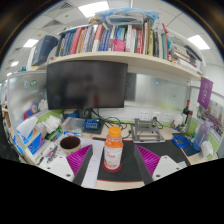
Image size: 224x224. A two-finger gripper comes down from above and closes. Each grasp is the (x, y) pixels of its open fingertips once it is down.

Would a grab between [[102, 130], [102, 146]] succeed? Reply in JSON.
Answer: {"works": false, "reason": "misses"}

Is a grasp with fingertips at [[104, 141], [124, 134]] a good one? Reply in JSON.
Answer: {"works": true}

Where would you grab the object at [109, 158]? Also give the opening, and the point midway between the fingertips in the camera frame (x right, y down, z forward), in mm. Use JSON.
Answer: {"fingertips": [[101, 140], [123, 132]], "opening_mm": 89, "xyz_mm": [3, 83, 281]}

